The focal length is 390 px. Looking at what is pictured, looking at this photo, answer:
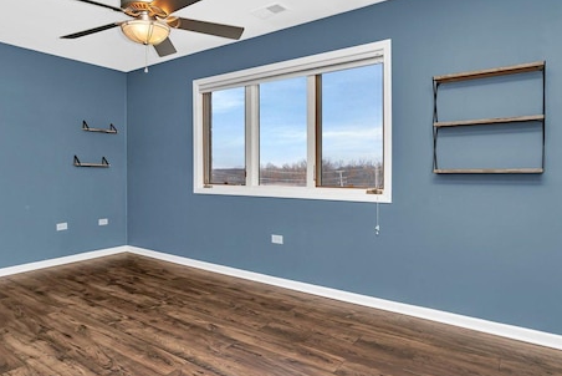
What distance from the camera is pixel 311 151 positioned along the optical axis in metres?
3.98

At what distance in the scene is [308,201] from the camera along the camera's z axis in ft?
13.0

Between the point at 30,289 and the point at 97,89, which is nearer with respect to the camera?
the point at 30,289

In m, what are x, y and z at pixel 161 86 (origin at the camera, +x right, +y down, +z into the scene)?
(-1.66, -1.40, 5.15)

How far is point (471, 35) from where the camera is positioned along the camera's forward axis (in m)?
3.04

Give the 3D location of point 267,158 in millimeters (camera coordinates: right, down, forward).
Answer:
(-158, -340, 4397)

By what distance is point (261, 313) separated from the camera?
3.40 m

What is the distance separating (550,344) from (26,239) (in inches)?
205

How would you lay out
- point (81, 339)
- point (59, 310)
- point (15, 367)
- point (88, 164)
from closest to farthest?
point (15, 367)
point (81, 339)
point (59, 310)
point (88, 164)

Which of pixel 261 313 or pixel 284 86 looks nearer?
pixel 261 313

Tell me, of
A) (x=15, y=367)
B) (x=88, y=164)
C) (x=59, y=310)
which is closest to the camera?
(x=15, y=367)

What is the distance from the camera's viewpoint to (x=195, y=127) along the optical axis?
4803 mm

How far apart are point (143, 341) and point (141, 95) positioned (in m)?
3.71

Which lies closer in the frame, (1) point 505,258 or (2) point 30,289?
(1) point 505,258

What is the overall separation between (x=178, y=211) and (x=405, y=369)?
3.39 metres

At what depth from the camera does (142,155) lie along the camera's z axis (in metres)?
5.42

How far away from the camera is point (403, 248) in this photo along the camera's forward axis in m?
3.43

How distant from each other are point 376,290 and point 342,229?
604 mm

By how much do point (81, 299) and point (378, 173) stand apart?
9.95ft

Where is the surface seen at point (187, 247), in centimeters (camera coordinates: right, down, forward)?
(-122, 75, 497)

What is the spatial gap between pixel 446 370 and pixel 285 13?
10.2 ft

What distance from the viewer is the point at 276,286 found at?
13.6ft

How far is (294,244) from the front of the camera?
13.3 feet
